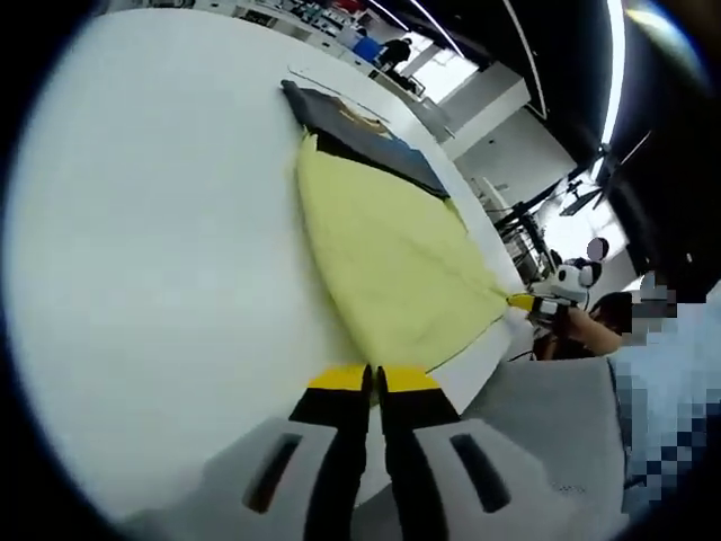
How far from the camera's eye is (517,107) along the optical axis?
3140 mm

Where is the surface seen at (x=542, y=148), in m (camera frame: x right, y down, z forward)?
(3.430, -2.345, 3.431)

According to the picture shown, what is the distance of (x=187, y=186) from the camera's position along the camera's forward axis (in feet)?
0.37

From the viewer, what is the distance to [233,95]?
0.18 metres

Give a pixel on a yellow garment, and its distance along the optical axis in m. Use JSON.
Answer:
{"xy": [383, 254], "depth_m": 0.204}

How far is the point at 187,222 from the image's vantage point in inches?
4.16

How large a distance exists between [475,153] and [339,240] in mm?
5305

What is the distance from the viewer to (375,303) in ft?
0.55

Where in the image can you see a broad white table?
(147, 214)

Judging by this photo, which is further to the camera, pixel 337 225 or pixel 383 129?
pixel 383 129

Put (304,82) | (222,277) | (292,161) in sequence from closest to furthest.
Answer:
(222,277), (292,161), (304,82)

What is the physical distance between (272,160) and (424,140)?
67.1cm

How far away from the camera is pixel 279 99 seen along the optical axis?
0.789 feet

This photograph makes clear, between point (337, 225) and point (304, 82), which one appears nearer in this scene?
point (337, 225)

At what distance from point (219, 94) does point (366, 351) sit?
0.29m

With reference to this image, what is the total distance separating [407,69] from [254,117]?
6.33m

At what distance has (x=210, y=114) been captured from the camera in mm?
149

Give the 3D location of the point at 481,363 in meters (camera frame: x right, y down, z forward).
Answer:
(0.132, 0.119, 0.248)

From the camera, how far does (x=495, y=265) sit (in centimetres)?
50.3
